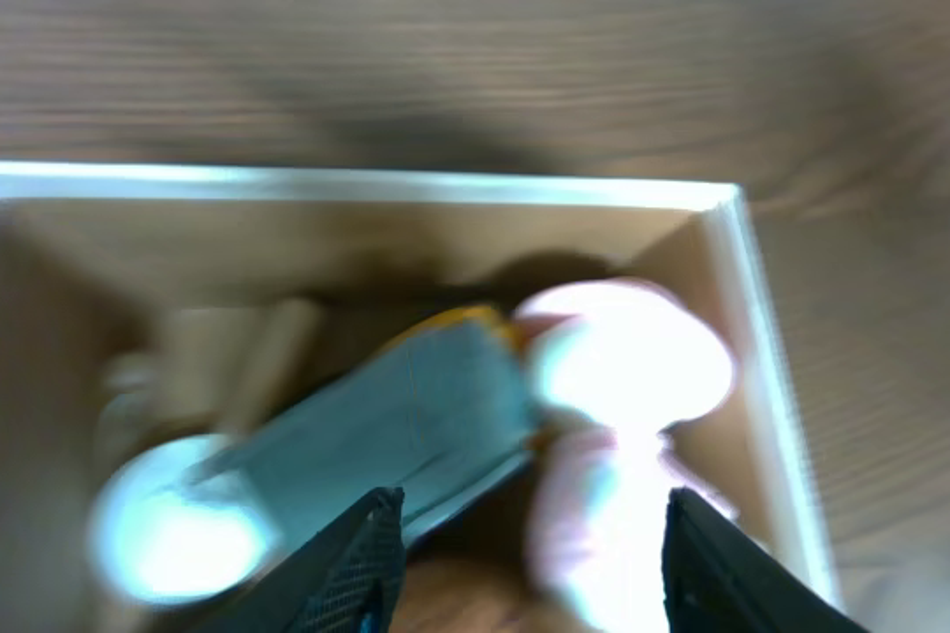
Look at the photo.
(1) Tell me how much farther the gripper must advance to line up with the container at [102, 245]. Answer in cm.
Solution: 7.2
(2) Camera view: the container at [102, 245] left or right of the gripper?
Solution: left
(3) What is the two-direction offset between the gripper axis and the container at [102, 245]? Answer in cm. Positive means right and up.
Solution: [-11.1, 2.3]
